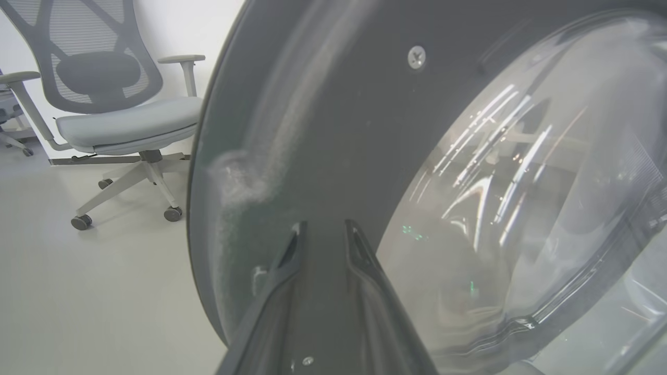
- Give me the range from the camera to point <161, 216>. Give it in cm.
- 114.4 cm.
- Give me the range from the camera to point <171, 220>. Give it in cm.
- 111.2 cm.
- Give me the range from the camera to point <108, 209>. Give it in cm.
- 119.9 cm.
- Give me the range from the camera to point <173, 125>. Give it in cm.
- 102.9 cm.
